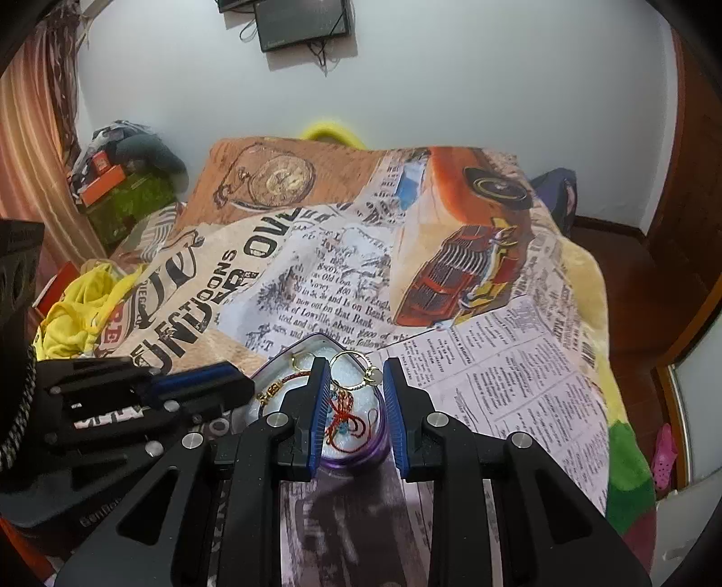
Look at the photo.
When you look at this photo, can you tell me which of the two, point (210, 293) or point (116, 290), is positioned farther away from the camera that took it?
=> point (116, 290)
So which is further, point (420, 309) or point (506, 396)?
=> point (420, 309)
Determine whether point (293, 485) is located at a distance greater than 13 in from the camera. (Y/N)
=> N
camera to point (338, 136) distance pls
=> 44.4 in
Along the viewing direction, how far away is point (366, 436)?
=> 5.7 in
